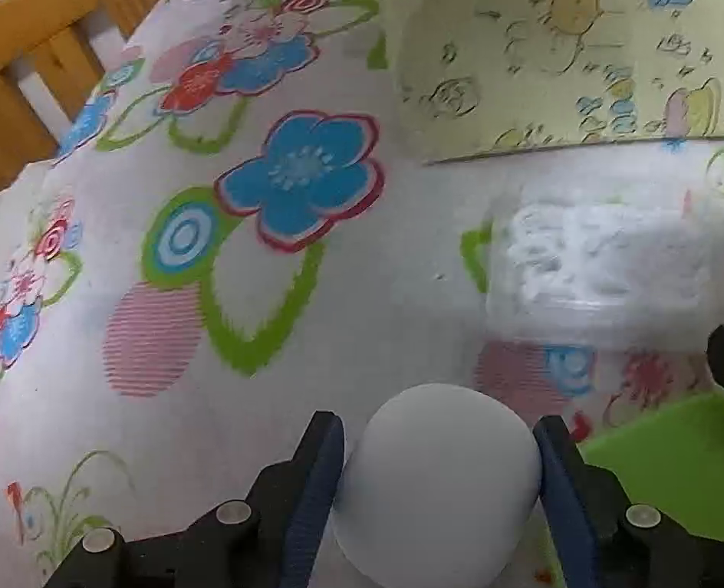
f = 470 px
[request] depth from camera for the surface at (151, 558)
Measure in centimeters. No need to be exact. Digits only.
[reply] 7
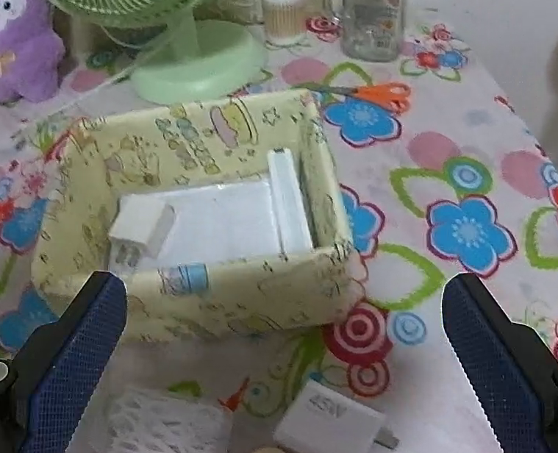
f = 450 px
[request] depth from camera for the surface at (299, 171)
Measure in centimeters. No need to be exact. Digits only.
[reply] 37
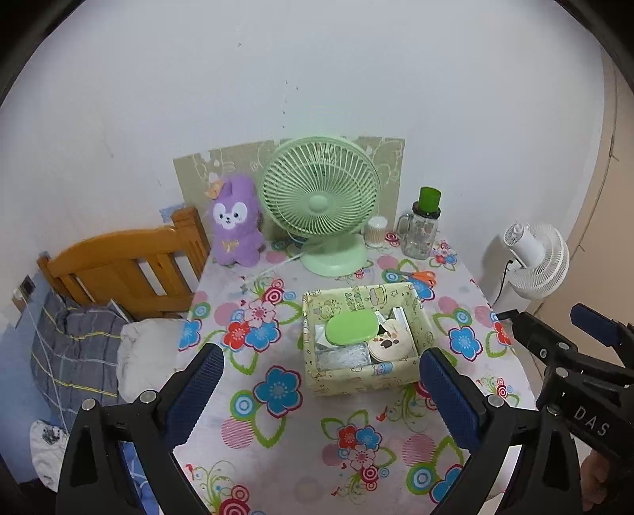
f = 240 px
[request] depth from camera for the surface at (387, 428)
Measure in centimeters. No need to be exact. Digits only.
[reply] 32
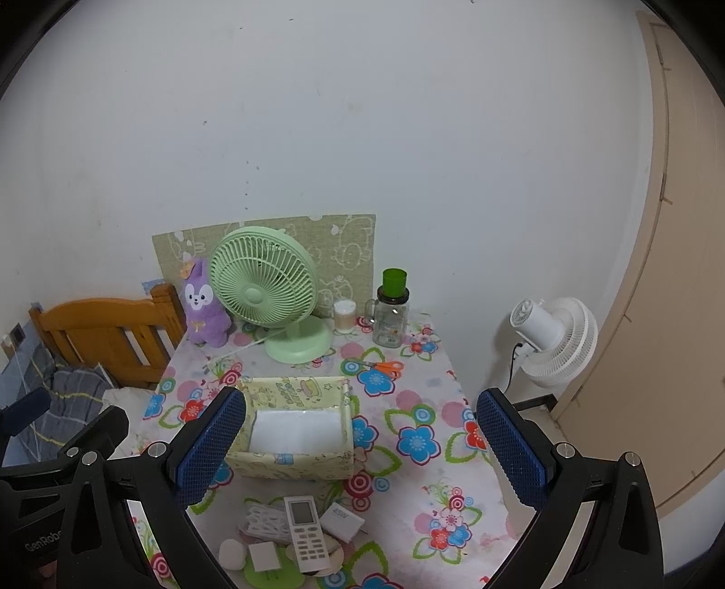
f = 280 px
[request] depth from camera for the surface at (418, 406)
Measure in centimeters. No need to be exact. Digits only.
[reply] 53
